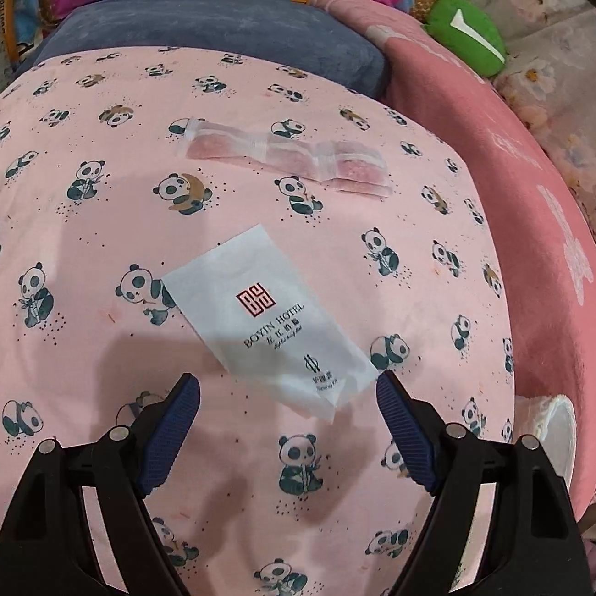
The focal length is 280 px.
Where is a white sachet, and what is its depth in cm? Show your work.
Pixel: (242, 295)
Endpoints: (207, 252), (334, 411)
Size in pixels = sqrt((334 - 207)^2 + (411 - 252)^2) = 203 px
Physical size: about 11.2 cm
Distance = focal length * physical size / size in pixels = 280 * 11.2 / 203 = 15.4 cm
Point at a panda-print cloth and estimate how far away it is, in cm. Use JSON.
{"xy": [49, 313], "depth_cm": 11.3}
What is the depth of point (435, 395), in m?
0.17
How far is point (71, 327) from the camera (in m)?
0.12
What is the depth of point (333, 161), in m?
0.19
